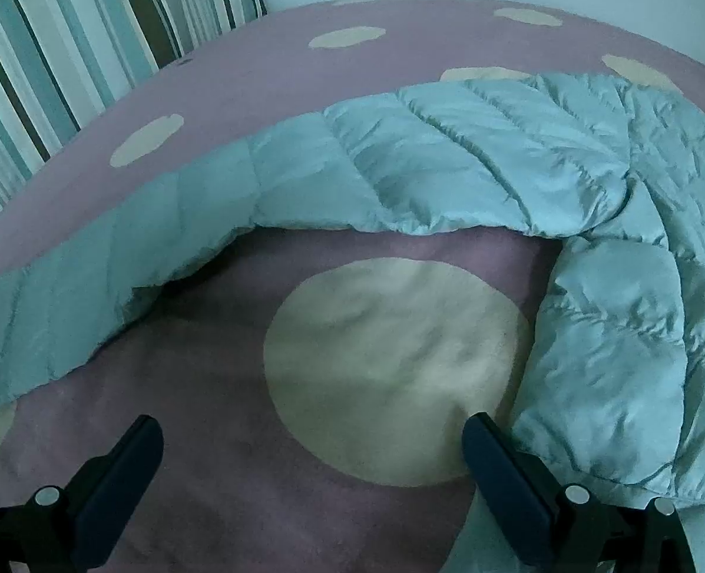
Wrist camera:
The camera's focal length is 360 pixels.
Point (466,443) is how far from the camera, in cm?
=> I'd say 9.8 cm.
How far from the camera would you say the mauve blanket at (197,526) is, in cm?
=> Close to 9.7 cm.
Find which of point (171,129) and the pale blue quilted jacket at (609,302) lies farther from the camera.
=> It's point (171,129).
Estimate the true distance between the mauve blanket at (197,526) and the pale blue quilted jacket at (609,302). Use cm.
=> About 16.3 cm.
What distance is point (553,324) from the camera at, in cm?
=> Its depth is about 11.0 cm.
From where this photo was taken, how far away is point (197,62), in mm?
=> Looks like 499 mm.
